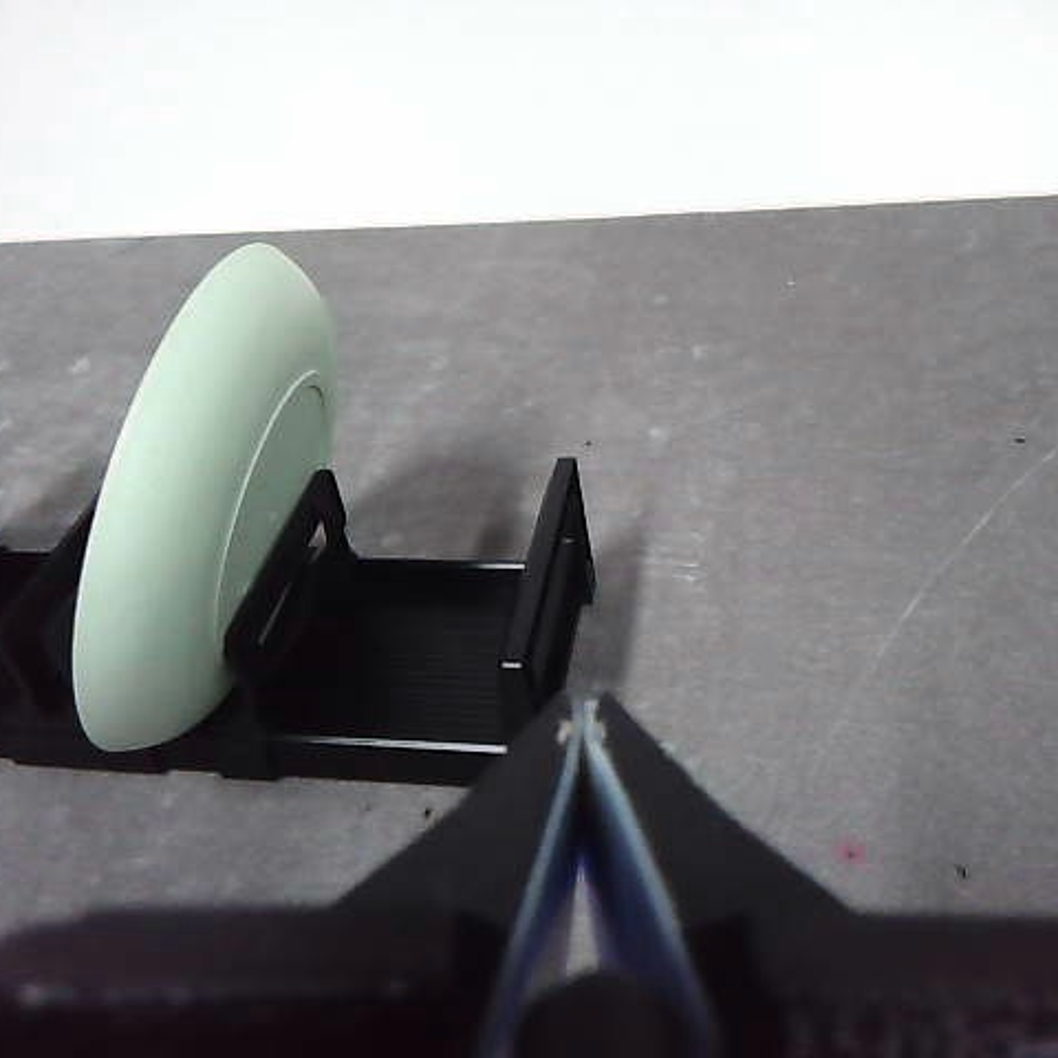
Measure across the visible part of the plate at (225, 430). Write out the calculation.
Actual size ≈ 17.9 cm
Opposite edges: (94, 742), (300, 271)
Size in the image = √((300 - 94)² + (742 - 271)²) = 514 px
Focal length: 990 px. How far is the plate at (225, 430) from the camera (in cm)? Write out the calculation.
Depth = focal length · actual size / size in the image = 990 · 17.9 / 514 = 34.5 cm
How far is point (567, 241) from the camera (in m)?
0.749
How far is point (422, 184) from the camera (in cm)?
78.6
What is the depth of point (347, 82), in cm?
74.4
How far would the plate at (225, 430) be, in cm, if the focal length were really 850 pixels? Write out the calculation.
Depth = focal length · actual size / size in the image = 850 · 17.9 / 514 = 29.6 cm
